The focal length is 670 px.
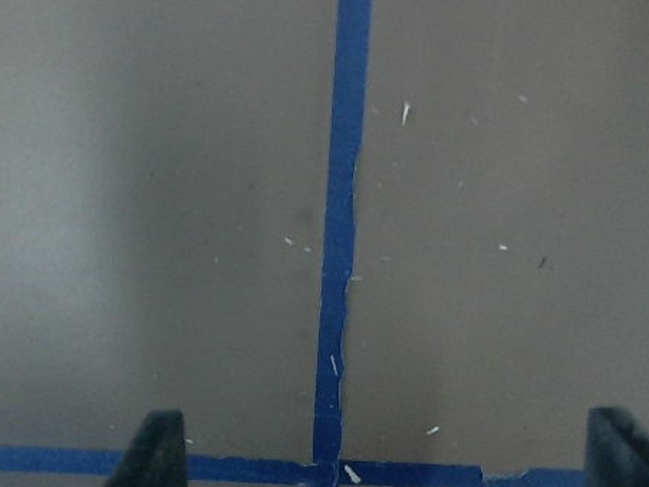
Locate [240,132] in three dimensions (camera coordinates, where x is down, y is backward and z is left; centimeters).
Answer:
(-3.4, -20.8, 2.6)

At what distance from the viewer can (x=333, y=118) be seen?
206mm

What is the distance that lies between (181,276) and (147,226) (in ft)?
0.064

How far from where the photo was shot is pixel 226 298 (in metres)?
0.220

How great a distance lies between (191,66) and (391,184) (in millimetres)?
70

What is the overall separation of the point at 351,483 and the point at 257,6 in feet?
0.527

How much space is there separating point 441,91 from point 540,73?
30 millimetres

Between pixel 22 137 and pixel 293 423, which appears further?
pixel 293 423

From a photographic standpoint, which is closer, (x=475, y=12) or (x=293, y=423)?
(x=475, y=12)

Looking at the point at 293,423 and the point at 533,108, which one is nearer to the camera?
the point at 533,108

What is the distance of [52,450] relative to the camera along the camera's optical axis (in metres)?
0.234

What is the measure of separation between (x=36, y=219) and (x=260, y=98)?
0.267 ft

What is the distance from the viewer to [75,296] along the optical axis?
0.221 meters

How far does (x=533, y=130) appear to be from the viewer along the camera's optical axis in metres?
0.205

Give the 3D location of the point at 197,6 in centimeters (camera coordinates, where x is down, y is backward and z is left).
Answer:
(-7.0, -19.9, 3.7)

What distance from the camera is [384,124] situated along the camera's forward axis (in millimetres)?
206

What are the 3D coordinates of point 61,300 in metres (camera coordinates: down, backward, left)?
(0.019, -0.221, 0.086)

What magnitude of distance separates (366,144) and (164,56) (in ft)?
0.217

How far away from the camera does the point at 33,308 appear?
0.222 metres

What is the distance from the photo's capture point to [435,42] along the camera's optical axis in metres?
0.200

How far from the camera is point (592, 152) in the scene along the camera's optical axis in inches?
8.13
